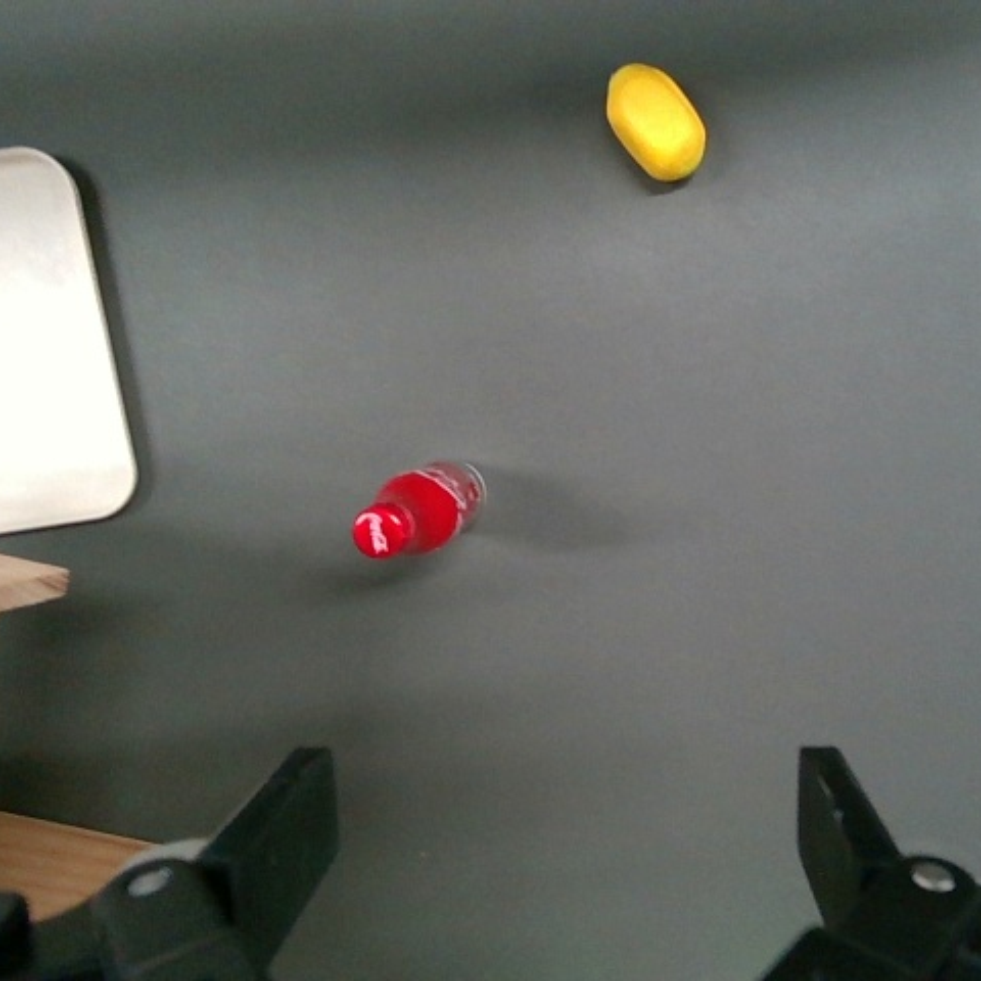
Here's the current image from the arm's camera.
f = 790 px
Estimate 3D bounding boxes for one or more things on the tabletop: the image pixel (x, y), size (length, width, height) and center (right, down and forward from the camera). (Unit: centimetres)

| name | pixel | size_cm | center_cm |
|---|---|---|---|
| red bottle | [415, 511] | [4.7, 4.5, 18.7] | [-3.2, 0.5, 51.4] |
| yellow plastic lemon | [648, 111] | [8.3, 5.1, 3.9] | [11.3, -25.5, 54.3] |

